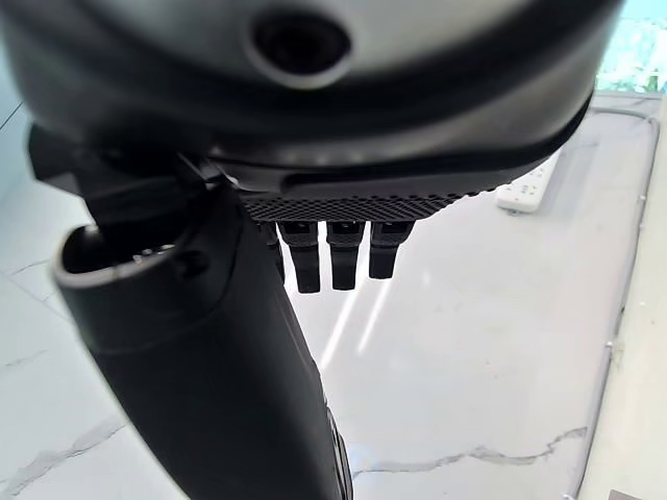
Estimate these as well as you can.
Q1. Which one is farther, camera-wise: the spot at [571, 414] or the spot at [299, 384]?
A1. The spot at [571, 414]

Q2. Which is further into the scene, the spot at [128, 369] or the spot at [571, 224]?
A2. The spot at [571, 224]

Q3. Report the point-to-point distance between the spot at [128, 369] and the spot at [571, 224]. A rough figure will do.
A3. 60 cm

Q4. Estimate how far the spot at [299, 384] lies from the spot at [611, 176] in the physical scene. A rough figure will do.
A4. 64 cm

Q5. In this picture, how far from the camera is the spot at [323, 180]? A rough figure will do.
A5. 7 cm

Q6. What's the range from the camera to the spot at [611, 176]? A rough figure will do.
A6. 50 cm

